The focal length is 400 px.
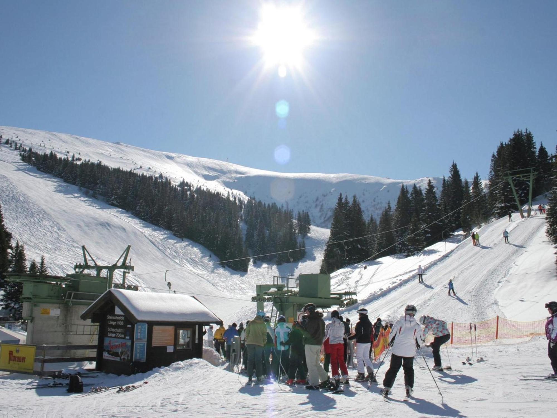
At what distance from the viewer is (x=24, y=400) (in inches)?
374

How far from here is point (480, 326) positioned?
19688mm

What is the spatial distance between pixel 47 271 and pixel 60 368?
3145 cm

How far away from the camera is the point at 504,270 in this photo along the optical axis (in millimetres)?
30641

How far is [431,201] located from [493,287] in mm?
35033

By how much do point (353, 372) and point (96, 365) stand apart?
9.18 meters

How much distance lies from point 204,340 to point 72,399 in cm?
1797

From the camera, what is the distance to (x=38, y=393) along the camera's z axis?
10602mm

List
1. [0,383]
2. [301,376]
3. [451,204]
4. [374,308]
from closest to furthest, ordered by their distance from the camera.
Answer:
[301,376]
[0,383]
[374,308]
[451,204]

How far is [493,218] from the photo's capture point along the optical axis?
56719mm

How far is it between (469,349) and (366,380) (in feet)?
25.9

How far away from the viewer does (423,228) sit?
57.6 m

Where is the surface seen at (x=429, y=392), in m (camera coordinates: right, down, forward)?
(3.24, 3.93, 8.57)

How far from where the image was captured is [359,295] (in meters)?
37.0

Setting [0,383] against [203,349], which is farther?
[203,349]

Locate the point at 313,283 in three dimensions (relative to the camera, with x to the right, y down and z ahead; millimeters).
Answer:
(2263, 4880, 26109)

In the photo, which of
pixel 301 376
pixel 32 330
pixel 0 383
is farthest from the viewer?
pixel 32 330

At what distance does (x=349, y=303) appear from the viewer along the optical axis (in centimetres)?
2881

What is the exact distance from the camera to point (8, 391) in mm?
10852

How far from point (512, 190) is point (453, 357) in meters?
46.2

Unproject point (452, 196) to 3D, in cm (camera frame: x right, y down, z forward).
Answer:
(3083, -214, 7081)

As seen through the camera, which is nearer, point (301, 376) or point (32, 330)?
point (301, 376)

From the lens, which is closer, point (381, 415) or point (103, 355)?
point (381, 415)
